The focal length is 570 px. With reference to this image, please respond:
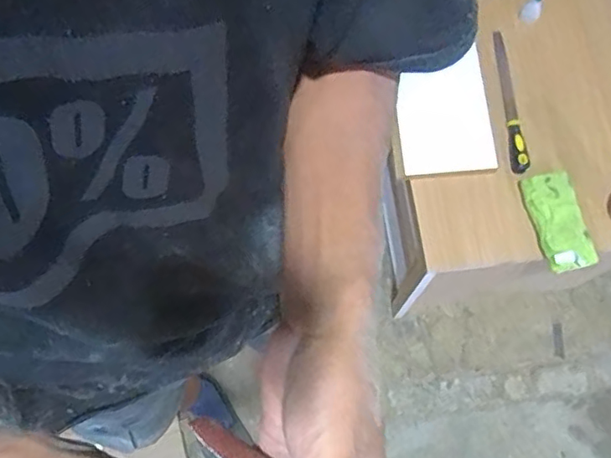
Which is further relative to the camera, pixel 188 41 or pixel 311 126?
pixel 311 126

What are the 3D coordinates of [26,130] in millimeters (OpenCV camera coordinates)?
(-112, -39, 236)

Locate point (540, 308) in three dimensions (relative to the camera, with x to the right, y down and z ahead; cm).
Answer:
(58.4, 20.1, 140.2)

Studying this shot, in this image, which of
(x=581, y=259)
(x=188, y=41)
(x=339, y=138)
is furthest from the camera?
(x=581, y=259)

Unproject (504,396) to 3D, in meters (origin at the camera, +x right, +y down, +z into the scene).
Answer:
(0.482, 0.408, 1.348)

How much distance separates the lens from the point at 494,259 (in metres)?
1.015

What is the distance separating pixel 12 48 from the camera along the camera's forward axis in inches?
7.95

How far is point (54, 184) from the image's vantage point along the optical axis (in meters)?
0.267

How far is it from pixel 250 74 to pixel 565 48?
1.083 m

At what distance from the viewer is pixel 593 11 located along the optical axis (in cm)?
116.4

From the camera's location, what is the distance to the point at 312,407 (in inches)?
10.02

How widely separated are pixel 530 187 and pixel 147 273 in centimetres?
85.4

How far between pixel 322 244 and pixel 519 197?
2.721 feet

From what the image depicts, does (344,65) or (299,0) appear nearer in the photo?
(299,0)

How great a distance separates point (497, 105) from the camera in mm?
1100

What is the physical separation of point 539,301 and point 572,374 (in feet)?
0.629

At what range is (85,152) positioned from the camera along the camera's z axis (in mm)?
255

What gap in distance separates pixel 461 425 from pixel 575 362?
320 millimetres

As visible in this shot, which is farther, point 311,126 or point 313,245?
point 311,126

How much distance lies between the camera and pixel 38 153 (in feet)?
0.815

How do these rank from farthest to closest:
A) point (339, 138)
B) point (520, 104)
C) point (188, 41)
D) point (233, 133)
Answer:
1. point (520, 104)
2. point (339, 138)
3. point (233, 133)
4. point (188, 41)

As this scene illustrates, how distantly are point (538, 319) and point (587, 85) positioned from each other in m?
0.558

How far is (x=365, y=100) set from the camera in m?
0.355
